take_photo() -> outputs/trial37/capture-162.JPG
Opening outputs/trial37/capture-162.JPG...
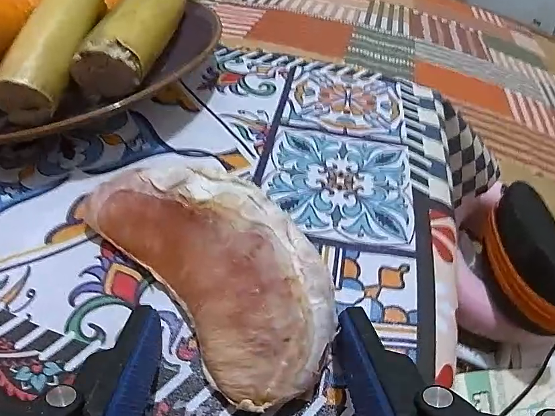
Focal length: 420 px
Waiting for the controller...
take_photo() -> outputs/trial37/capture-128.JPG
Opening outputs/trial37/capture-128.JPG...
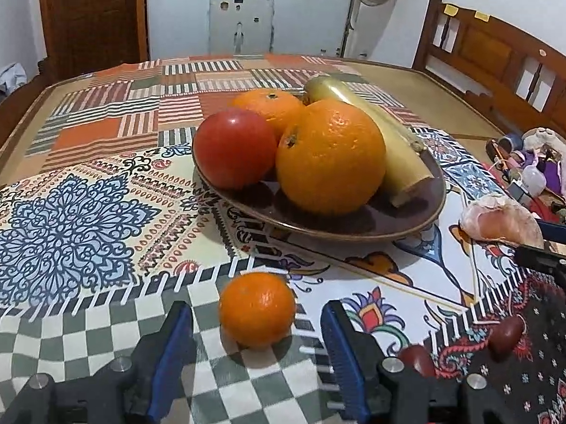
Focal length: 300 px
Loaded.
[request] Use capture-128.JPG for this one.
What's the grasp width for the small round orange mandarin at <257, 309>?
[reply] ~3 cm
